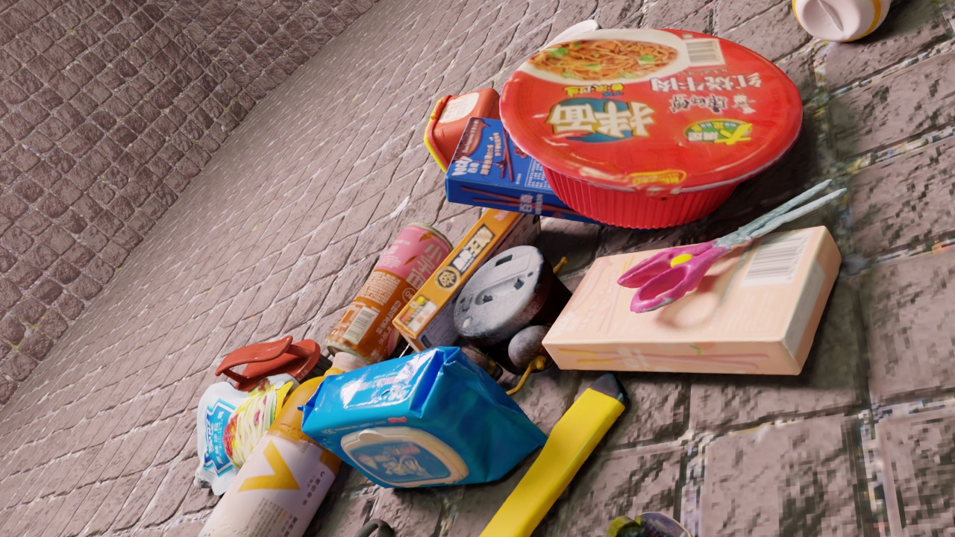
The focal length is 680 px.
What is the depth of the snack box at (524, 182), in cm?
52.5
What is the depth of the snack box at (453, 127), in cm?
79.2
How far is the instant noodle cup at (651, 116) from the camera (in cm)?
47.0
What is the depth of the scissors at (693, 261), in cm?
39.1
